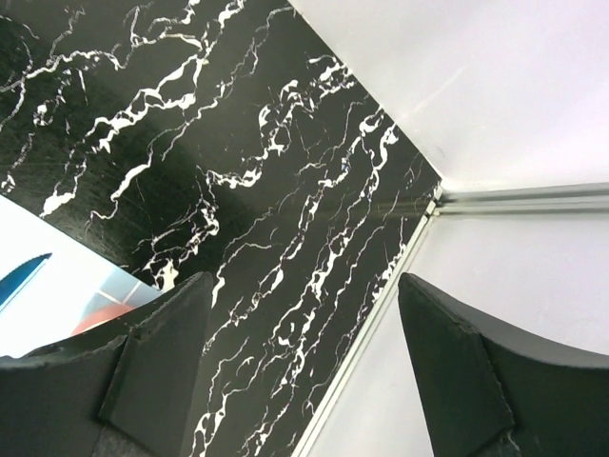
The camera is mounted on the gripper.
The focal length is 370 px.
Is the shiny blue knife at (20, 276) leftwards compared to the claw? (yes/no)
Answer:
yes
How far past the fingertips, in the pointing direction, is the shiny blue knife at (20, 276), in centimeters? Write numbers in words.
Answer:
ten centimetres
